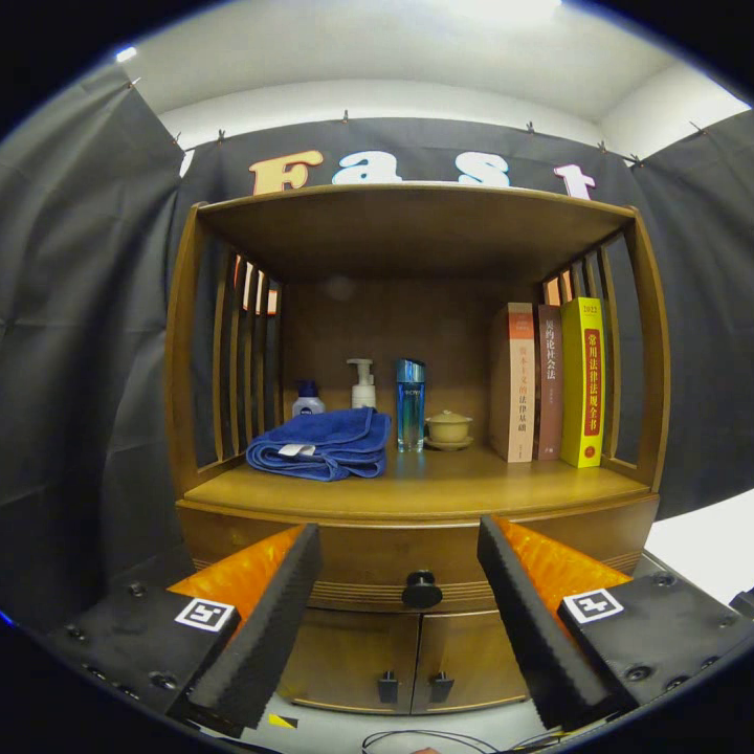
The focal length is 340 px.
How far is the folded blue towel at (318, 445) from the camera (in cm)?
47.9
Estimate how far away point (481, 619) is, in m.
0.286
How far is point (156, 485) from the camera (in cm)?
85.8
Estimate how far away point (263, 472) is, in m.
0.443
